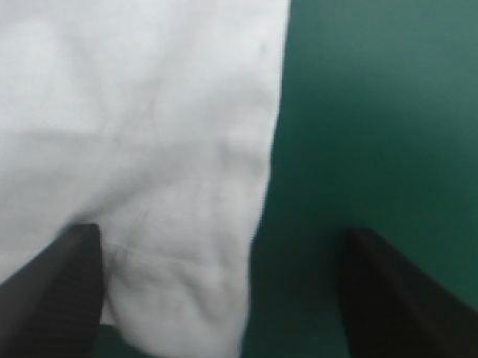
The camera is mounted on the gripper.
Tell me the horizontal and vertical moves to align the end effector with the T-shirt near [70, 58]. Give it in centimetres. A rough figure will do. Answer in JSON. Positive means right and down. -> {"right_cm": -3, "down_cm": -5}
